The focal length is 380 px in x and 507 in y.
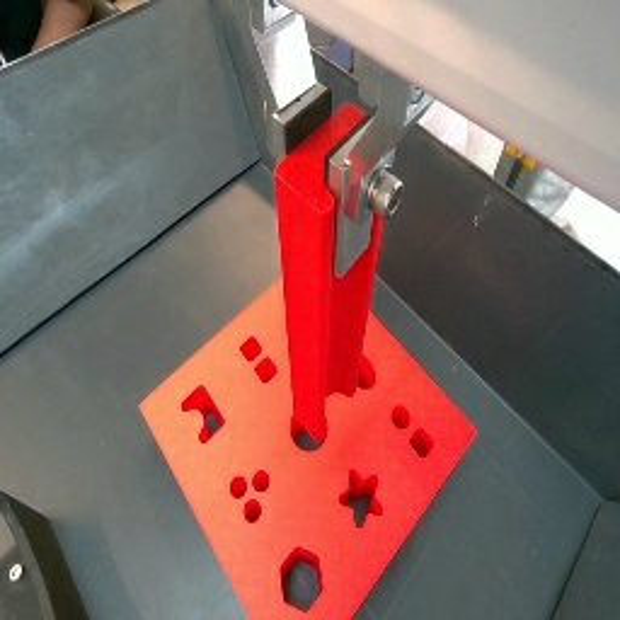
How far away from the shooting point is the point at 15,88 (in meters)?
0.432

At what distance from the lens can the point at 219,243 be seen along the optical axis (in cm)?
52.1

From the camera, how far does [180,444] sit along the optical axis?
346 millimetres

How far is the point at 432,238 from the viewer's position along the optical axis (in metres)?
0.426

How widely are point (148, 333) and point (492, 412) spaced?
40.4 cm

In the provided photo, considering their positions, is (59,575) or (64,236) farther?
(64,236)

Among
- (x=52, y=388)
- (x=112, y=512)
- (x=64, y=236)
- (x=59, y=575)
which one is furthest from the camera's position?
(x=64, y=236)

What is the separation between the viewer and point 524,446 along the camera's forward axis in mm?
398

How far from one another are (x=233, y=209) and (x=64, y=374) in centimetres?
26.8

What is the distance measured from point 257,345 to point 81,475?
20.5 centimetres

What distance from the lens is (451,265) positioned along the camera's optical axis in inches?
16.49

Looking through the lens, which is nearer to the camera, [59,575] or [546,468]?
[59,575]

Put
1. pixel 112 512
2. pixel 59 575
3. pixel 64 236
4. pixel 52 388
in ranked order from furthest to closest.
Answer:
1. pixel 64 236
2. pixel 52 388
3. pixel 112 512
4. pixel 59 575

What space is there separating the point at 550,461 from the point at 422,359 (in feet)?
0.493

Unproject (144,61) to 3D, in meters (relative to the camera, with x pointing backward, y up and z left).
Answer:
(-0.498, 0.248, 0.211)

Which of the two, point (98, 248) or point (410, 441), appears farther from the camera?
point (98, 248)

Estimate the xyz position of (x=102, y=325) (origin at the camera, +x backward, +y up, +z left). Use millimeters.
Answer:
(-461, -15, 245)

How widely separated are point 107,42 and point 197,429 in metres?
0.390

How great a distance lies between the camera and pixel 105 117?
0.479 metres

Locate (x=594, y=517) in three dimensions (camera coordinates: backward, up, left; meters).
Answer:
(-0.368, -0.153, -0.286)

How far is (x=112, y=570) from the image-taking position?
1.132 feet

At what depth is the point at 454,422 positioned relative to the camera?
14.06 inches

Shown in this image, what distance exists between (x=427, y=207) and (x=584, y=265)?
0.501 feet
